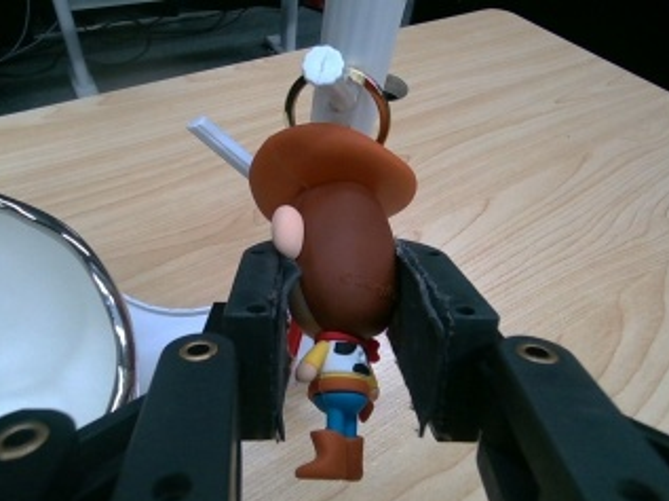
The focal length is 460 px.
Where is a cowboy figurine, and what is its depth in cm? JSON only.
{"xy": [330, 184], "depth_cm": 11.3}
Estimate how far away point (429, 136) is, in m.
0.354
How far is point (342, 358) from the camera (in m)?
0.087
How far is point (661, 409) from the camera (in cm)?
21.9
